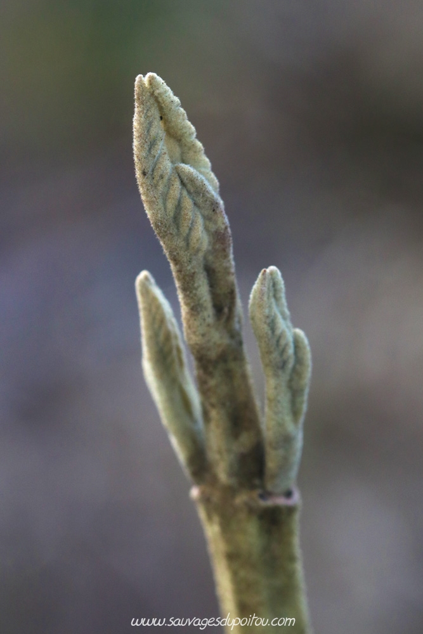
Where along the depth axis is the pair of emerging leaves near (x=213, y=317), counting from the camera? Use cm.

4.4

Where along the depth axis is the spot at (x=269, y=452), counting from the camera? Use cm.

4.7

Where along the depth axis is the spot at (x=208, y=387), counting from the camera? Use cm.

4.6

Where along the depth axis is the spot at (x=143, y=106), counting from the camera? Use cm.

3.9

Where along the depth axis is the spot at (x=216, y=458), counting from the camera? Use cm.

4.8

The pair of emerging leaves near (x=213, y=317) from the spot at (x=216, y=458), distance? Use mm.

8

